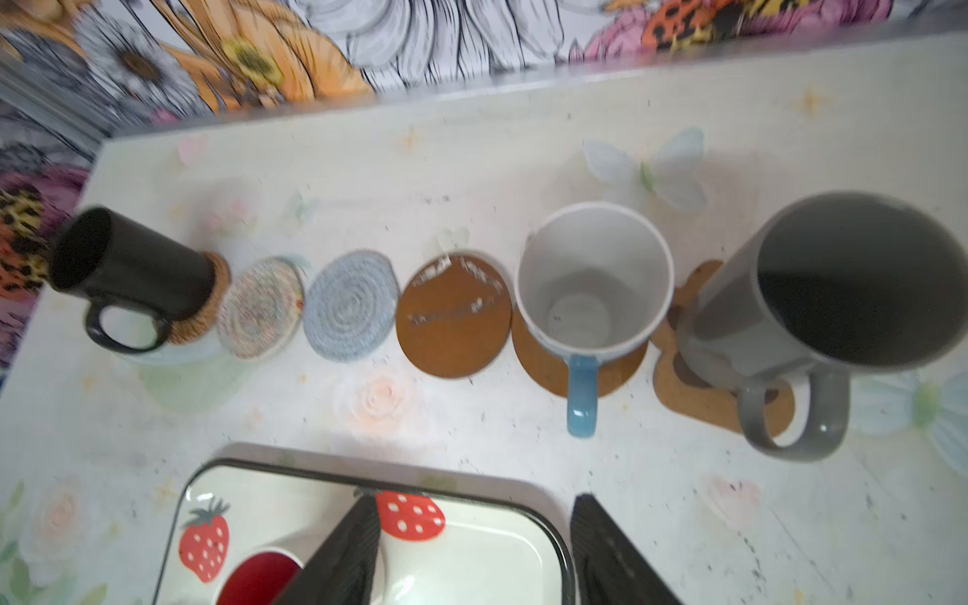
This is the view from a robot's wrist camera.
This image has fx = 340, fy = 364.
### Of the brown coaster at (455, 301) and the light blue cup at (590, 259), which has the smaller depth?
the light blue cup

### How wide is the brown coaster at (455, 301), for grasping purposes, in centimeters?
11 cm

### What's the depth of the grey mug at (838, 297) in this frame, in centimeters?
19 cm

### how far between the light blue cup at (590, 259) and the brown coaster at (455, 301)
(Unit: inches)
5 in

